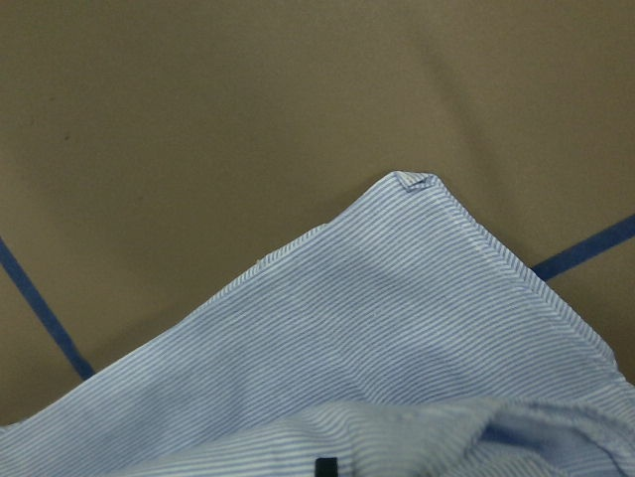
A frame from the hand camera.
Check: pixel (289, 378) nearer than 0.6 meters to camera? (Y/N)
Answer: Y
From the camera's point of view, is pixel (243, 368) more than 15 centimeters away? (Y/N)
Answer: Y
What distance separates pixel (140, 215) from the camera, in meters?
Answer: 0.246 meters
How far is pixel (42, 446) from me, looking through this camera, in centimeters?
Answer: 27.1 centimeters
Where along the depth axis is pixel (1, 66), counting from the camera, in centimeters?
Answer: 24.2 centimeters
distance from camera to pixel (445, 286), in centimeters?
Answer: 22.8 centimeters
